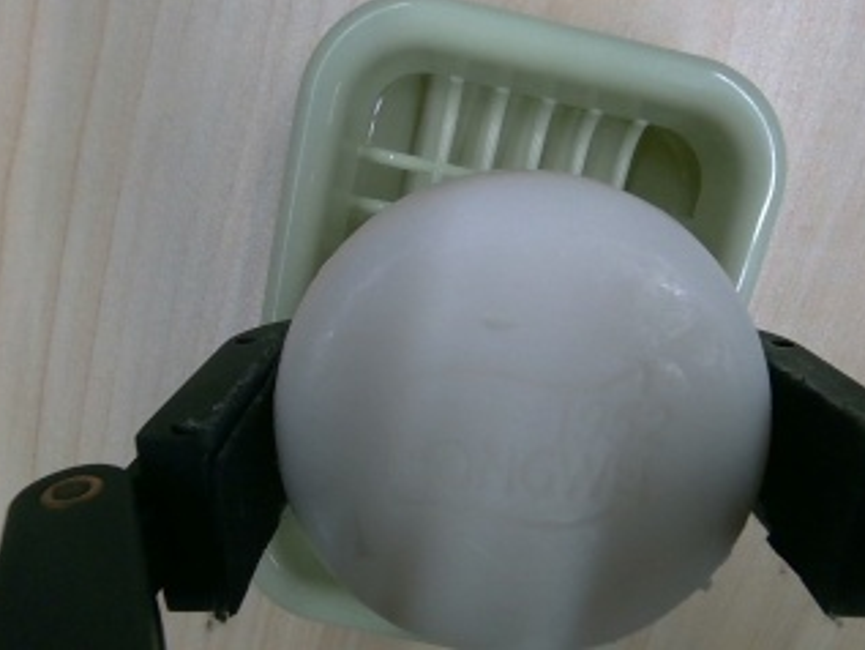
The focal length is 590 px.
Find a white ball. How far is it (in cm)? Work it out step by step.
Location: (522, 391)
Edges: (276, 411), (768, 411)
Size in the image = 768 - 276 = 492 px
Physical size: about 6.3 cm
Depth = focal length * physical size / size in the image = 590 * 6.3 / 492 = 7.6 cm
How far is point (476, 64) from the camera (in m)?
0.105
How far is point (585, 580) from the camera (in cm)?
7.3
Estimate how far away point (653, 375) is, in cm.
7.0
